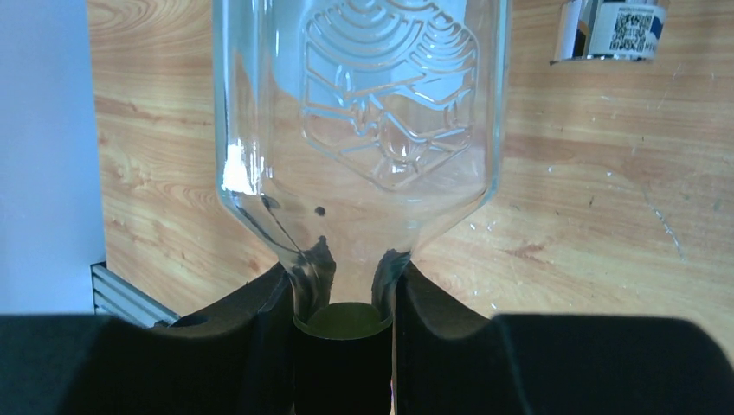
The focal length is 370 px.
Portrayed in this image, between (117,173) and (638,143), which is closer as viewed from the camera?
(638,143)

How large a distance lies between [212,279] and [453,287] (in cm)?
28.9

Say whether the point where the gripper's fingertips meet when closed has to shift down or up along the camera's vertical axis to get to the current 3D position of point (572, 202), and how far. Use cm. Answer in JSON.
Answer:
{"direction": "up", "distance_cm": 2.1}

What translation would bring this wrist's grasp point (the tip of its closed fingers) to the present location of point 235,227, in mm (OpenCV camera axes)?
(-128, 4, 239)

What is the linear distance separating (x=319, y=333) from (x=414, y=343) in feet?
0.110

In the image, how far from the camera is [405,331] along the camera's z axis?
3.45 inches

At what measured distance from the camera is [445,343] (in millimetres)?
47

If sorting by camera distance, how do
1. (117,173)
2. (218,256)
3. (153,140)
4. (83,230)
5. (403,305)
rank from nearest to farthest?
(403,305) → (218,256) → (153,140) → (117,173) → (83,230)

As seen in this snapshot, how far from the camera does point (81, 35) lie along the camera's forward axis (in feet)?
1.697

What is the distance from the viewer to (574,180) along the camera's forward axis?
8.24 inches

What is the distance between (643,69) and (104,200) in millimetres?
649

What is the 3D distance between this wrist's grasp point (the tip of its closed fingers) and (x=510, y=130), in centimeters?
13.7

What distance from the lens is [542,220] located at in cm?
22.2

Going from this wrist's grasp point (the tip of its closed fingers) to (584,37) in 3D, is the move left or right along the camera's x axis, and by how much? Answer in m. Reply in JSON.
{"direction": "right", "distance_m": 0.084}

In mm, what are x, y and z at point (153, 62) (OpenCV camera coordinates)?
(-243, -165, 427)

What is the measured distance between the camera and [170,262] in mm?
473

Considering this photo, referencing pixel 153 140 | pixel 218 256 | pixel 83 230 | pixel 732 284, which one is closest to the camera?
pixel 732 284

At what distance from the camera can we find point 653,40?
0.126 m

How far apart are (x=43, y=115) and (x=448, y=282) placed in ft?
1.939

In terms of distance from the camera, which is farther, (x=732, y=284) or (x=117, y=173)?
(x=117, y=173)

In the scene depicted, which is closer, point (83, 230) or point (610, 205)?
point (610, 205)

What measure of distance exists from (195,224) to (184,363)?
41.7 cm

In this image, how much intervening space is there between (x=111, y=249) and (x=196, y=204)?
0.257 metres

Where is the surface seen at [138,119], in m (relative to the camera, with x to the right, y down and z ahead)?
(-0.282, -0.108, 0.464)

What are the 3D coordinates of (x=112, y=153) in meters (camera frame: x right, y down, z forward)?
(-0.353, -0.073, 0.519)

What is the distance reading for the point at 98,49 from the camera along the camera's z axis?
49.7 centimetres

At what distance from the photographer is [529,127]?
0.717ft
